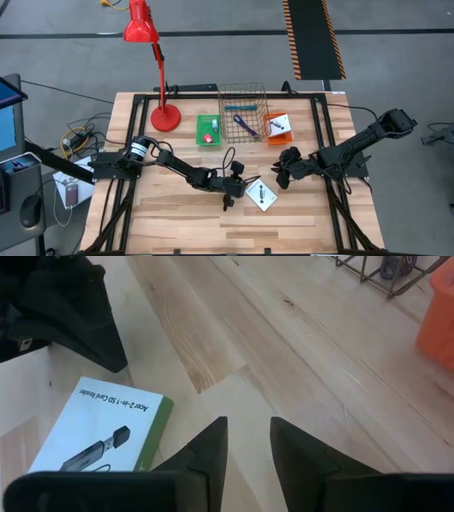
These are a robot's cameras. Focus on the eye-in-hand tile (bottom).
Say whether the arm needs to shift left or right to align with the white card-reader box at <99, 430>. left
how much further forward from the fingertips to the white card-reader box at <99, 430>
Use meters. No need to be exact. 0.05 meters
